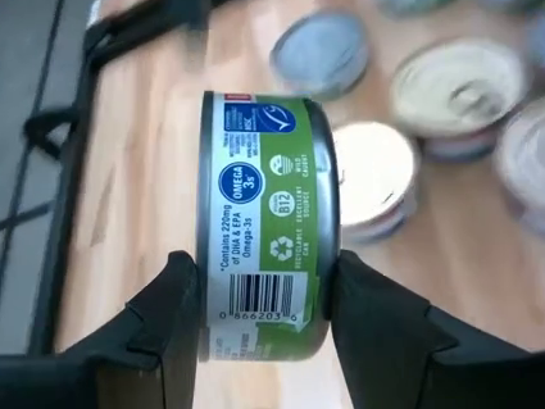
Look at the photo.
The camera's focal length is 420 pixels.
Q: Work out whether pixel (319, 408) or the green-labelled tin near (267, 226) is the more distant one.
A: The farther one is pixel (319, 408).
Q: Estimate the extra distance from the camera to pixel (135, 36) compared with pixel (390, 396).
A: Roughly 49.3 centimetres farther from the camera.
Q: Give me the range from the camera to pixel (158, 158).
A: It's roughly 45.0 centimetres from the lens.
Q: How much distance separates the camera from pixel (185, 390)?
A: I'd estimate 7.7 centimetres.
